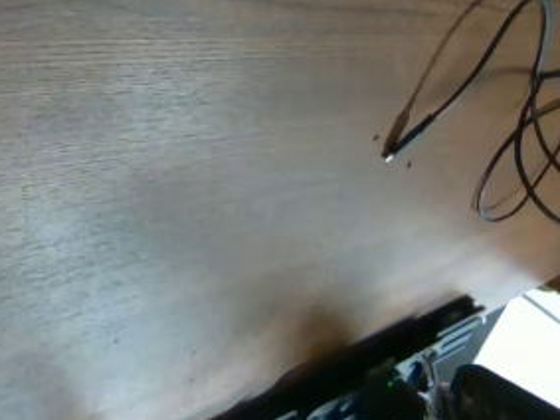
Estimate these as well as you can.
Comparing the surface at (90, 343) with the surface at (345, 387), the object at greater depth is the surface at (345, 387).
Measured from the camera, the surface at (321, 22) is 32.3 centimeters away.
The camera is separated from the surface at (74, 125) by 24.9 centimeters.
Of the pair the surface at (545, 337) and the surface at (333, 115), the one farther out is the surface at (545, 337).
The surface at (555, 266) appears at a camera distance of 95.9 centimeters.
